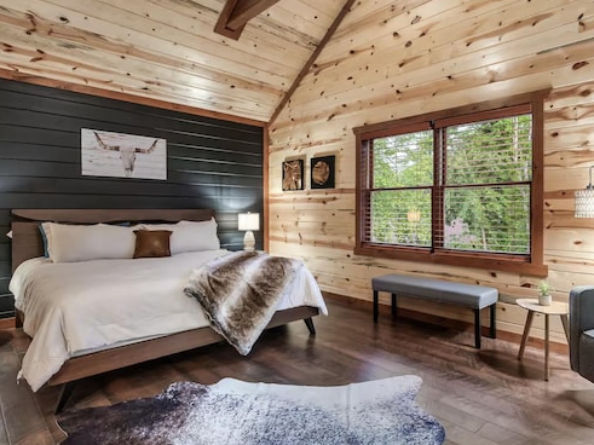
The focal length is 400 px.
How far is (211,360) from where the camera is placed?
2.90 metres

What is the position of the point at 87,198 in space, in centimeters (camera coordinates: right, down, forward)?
(-221, -25, 440)

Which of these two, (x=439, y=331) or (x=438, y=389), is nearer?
(x=438, y=389)

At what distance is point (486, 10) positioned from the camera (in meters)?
3.26

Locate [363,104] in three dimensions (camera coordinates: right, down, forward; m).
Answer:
(0.75, -1.32, 4.37)

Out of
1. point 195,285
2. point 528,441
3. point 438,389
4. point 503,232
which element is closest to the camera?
point 528,441

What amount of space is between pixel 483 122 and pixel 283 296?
2.31 m

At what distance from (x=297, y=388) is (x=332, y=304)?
2.17 m

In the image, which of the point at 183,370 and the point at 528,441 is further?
the point at 183,370

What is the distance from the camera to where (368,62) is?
4.29m

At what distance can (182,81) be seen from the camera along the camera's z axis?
4.62 m

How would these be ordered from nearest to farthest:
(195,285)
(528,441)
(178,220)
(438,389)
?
(528,441) < (438,389) < (195,285) < (178,220)

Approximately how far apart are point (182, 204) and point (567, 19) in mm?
4311

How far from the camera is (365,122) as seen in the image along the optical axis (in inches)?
171

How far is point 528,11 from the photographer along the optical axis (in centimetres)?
302

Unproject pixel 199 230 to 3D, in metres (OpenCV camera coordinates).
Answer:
(-1.08, 0.08, 4.54)

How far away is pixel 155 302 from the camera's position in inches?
104

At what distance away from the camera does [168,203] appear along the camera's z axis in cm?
495

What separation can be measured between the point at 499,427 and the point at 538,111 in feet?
7.69

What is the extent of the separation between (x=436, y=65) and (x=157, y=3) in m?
2.65

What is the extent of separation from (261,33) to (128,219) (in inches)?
99.9

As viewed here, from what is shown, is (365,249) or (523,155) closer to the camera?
(523,155)

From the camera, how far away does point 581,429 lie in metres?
1.90
